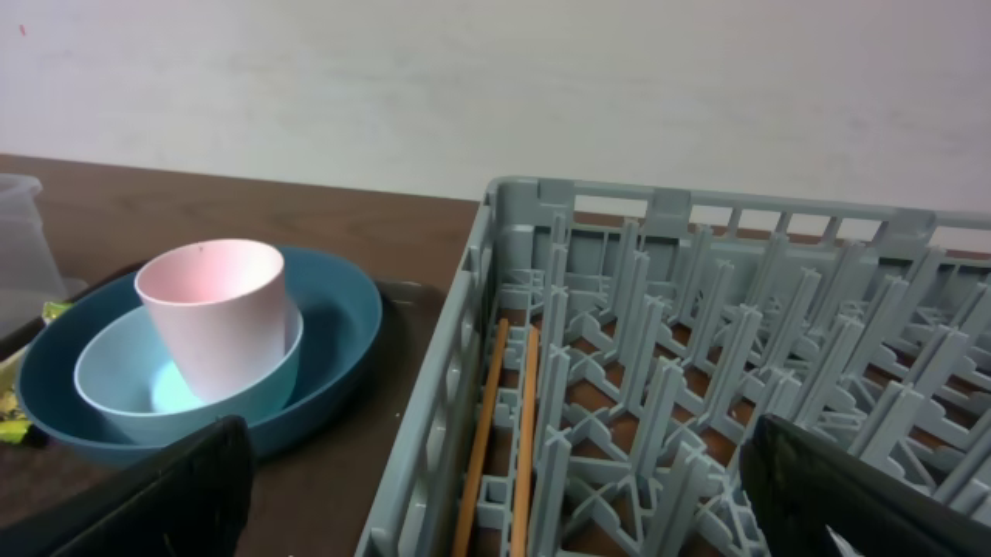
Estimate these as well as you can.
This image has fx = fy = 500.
(1) In the frame, are the jaws right or left of the bowl seen at (132, 386)?
Solution: right
(2) Along the horizontal axis, is the gripper to the left of the pink cup seen at (211, 285)?
Solution: No.
(3) vertically in the picture, does the bowl seen at (132, 386) go down or up to reach the pink cup seen at (211, 285)?
Solution: up
